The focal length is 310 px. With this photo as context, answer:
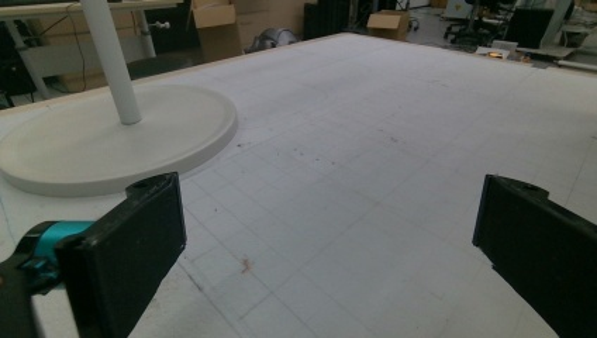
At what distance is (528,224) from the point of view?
0.06 m

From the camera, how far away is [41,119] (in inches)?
12.31

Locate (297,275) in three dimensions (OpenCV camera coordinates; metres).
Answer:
(-0.001, 0.059, 0.169)

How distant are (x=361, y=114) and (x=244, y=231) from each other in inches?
8.17

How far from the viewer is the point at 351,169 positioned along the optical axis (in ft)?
0.83

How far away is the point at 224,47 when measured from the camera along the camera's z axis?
219.0 centimetres

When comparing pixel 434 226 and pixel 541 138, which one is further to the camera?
pixel 541 138

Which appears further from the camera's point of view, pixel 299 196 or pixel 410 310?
pixel 299 196

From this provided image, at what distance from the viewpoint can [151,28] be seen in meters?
1.90

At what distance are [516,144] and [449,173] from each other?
9.8 centimetres

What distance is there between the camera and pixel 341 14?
253.9 cm

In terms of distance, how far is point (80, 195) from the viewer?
22.3cm

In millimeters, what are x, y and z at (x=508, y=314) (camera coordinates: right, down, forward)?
(104, 72, 150)

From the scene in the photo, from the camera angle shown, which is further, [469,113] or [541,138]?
[469,113]

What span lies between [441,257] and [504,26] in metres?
3.81

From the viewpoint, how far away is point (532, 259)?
0.201 feet
